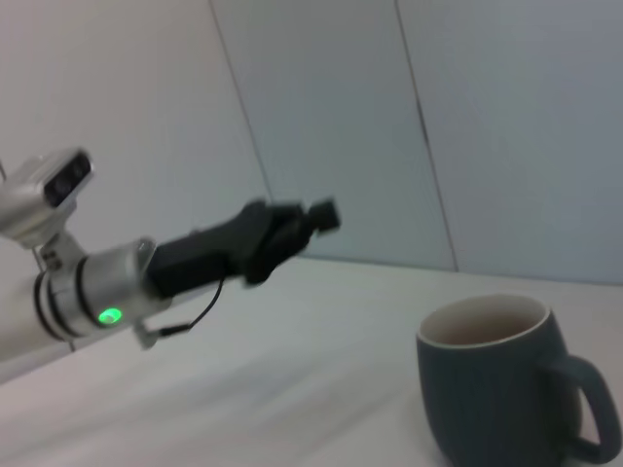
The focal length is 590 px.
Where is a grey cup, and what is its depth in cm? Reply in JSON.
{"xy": [501, 380], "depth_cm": 31.5}
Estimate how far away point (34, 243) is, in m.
0.437
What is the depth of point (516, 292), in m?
0.604
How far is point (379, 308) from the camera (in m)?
0.663
